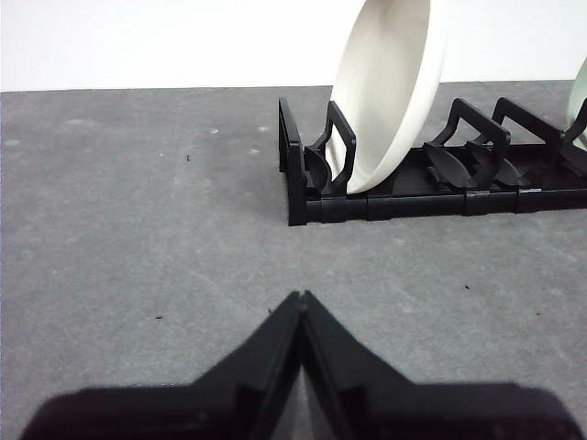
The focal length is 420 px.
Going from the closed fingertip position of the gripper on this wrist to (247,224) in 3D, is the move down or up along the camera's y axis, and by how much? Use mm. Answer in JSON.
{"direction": "up", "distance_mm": 26}

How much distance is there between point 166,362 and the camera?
0.811 feet

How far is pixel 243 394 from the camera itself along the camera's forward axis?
6.0cm

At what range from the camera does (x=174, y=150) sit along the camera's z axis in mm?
492

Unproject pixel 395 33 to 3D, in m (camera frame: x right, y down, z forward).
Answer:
(0.088, -0.172, 0.385)

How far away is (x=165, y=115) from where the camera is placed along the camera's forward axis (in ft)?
1.92

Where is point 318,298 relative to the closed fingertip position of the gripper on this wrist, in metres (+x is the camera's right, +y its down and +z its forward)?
(0.012, 0.025, 0.170)

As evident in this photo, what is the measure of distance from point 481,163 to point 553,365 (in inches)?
9.12

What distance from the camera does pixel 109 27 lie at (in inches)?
25.20

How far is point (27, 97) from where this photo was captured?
2.079ft

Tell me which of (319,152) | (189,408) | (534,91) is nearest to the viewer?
(189,408)

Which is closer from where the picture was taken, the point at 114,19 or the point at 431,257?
the point at 431,257

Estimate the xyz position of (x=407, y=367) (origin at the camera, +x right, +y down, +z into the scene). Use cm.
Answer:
(6.4, 8.7, 24.8)

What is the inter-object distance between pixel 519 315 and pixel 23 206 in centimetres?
42.0

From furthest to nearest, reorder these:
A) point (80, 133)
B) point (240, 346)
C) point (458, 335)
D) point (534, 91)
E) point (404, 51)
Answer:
point (534, 91), point (80, 133), point (404, 51), point (458, 335), point (240, 346)

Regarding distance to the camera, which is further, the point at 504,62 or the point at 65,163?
the point at 504,62

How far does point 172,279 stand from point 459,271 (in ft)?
0.71

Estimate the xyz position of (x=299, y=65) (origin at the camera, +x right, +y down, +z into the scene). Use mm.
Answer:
(-1, -264, 711)

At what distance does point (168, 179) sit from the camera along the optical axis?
43.2 cm

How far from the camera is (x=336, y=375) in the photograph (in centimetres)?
8.1

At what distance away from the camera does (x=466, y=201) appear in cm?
37.9

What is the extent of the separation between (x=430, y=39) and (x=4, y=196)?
39.7 centimetres

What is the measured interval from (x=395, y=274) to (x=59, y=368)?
0.752ft

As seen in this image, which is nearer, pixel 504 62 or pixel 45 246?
pixel 45 246

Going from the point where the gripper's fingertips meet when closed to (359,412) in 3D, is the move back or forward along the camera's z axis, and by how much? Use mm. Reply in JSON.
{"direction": "back", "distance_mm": 68}

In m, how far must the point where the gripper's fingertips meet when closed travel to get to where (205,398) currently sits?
0.07

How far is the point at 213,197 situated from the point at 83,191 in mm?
127
